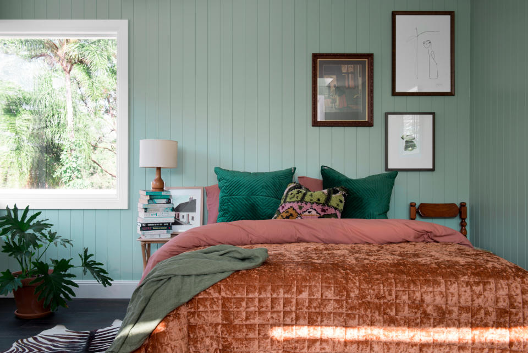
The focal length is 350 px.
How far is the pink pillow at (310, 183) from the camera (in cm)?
302.1
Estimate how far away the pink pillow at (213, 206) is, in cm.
303.1
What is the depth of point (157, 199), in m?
2.824
